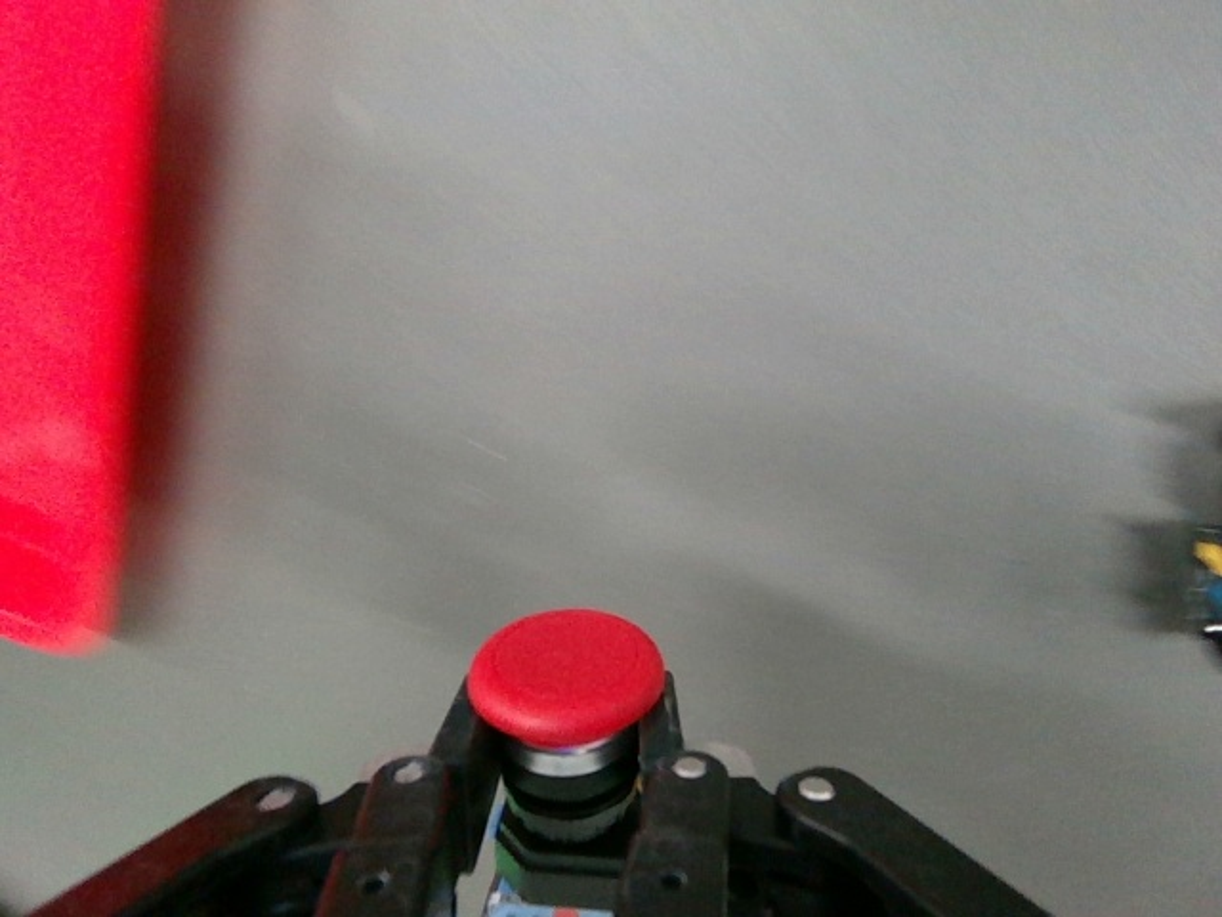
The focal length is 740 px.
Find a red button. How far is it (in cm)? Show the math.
Location: (562, 679)
Opposite edges: (468, 679), (663, 679)
Apparent span = 663 − 468 = 195 px
True span ≈ 3.6 cm
Distance from the camera = focal length × true span ÷ apparent span = 740 × 3.6 ÷ 195 = 13.7 cm
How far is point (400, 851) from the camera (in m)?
0.093
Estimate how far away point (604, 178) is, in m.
0.224
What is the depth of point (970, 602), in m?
0.245
